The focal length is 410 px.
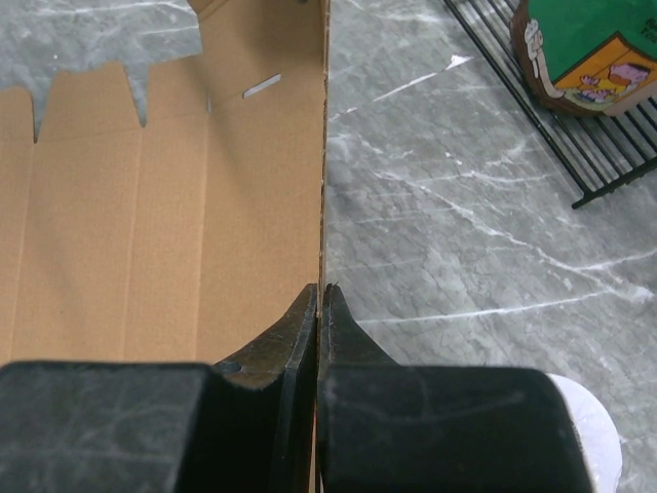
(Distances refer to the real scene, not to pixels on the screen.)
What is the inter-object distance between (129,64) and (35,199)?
0.439 feet

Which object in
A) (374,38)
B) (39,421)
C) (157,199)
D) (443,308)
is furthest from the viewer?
(374,38)

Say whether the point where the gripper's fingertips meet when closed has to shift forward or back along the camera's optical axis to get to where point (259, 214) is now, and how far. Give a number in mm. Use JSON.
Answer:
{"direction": "forward", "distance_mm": 81}

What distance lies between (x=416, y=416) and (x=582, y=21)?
1.019 feet

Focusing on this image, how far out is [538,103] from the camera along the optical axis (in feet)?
1.097

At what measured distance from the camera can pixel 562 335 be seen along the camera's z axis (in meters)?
0.287

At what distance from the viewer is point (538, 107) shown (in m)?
0.334

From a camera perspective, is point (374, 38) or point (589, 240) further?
point (374, 38)

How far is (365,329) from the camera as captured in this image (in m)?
0.281

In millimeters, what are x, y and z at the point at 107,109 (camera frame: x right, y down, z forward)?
(-168, -99, 294)

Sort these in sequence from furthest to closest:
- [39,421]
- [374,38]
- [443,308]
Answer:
[374,38] → [443,308] → [39,421]

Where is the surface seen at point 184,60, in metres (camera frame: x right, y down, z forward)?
(-0.113, -0.137, 0.298)

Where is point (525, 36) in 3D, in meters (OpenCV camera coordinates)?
(0.146, -0.161, 0.309)

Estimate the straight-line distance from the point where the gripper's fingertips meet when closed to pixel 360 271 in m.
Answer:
0.144

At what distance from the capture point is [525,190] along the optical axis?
315 millimetres

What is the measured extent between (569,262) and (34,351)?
1.207 feet

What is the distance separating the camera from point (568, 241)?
30.6cm

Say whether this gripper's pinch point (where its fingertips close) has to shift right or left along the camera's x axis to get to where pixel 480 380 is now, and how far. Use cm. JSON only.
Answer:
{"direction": "right", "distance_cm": 1.7}

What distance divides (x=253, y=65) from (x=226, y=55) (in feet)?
0.094

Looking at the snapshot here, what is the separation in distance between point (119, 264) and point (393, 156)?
209mm

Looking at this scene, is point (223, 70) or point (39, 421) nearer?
point (39, 421)

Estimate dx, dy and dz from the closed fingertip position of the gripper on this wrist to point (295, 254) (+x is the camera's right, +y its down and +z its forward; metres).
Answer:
(-0.016, -0.013, 0.064)

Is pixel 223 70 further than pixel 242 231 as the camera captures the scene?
Yes

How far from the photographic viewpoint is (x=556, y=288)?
296mm

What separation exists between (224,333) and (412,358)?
13.0cm

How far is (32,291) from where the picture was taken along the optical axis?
252 mm

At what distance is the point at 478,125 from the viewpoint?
1.074ft
